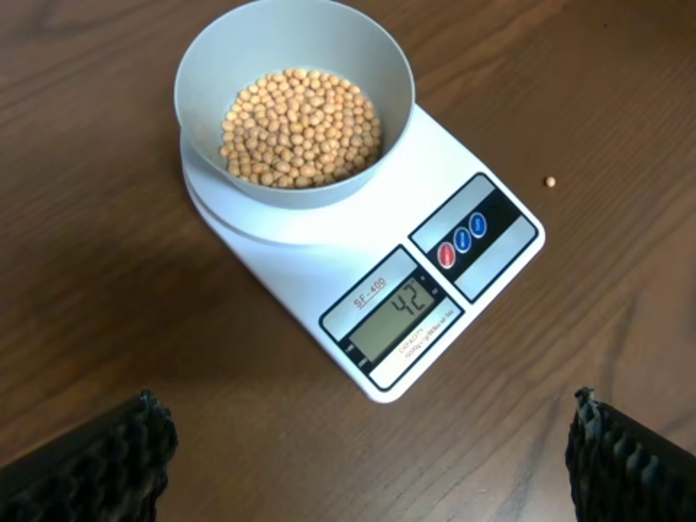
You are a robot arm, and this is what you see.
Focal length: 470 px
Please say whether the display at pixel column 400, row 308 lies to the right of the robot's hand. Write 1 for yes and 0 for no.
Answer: 1
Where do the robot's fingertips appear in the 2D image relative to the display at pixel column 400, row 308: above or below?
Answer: below
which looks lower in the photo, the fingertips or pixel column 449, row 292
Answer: the fingertips
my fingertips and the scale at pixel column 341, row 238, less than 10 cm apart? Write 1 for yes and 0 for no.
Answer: 0
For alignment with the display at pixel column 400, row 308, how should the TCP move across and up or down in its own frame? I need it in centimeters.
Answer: 1.5 cm right, 7.1 cm down
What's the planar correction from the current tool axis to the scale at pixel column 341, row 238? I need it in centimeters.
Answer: 1.9 cm left, 3.7 cm down
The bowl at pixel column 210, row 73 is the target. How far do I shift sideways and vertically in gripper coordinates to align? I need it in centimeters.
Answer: 8.8 cm left, 5.2 cm up
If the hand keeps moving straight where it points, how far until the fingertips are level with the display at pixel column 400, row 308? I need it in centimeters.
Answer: 16.0 cm
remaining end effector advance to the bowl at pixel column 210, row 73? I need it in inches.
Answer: 7.9 in
